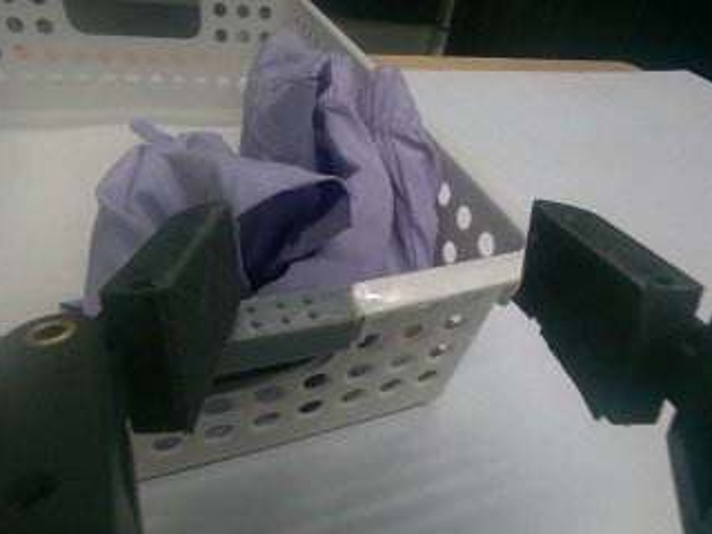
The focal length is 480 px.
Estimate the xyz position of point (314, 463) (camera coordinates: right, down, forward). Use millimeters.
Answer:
(-15, 70, 171)

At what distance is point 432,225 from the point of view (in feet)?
0.536

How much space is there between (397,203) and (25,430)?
0.130m

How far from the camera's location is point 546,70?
2.068 feet

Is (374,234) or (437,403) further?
(437,403)

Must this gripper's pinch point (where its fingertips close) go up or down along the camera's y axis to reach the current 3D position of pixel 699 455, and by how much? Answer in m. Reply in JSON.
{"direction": "down", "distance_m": 0.031}

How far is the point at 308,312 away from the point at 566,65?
2.286 ft

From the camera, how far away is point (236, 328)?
10.0 centimetres

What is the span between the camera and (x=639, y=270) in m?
0.077

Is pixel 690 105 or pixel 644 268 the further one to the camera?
pixel 690 105

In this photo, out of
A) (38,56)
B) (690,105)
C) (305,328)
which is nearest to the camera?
(305,328)

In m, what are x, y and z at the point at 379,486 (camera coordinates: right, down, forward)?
(0.008, 0.077, 0.168)

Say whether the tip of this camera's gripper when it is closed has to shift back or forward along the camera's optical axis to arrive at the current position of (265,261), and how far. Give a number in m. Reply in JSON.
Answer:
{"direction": "forward", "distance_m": 0.026}

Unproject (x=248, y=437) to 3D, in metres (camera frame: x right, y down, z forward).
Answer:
(-0.036, 0.057, 0.160)

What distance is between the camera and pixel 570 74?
0.578m

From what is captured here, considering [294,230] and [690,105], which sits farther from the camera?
[690,105]

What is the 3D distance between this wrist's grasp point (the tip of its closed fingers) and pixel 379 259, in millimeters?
37

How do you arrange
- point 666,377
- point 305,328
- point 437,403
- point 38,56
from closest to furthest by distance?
point 666,377
point 305,328
point 437,403
point 38,56

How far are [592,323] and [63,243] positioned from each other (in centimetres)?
23.5

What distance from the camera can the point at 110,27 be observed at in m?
0.306

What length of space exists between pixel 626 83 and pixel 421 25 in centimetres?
141.3

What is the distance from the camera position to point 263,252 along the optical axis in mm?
131

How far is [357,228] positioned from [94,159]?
0.222 m

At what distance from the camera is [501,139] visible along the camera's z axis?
1.324 feet

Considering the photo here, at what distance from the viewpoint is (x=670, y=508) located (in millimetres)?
179

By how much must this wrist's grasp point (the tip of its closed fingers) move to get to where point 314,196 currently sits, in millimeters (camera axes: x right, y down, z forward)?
(-15, -13, 11)

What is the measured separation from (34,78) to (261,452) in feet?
0.934
